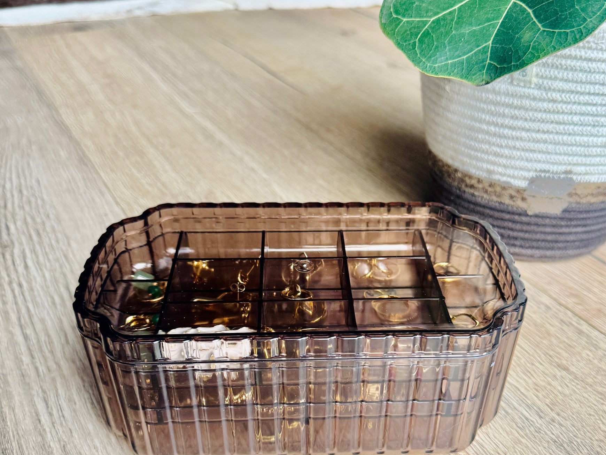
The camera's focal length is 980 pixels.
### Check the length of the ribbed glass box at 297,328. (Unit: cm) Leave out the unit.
23

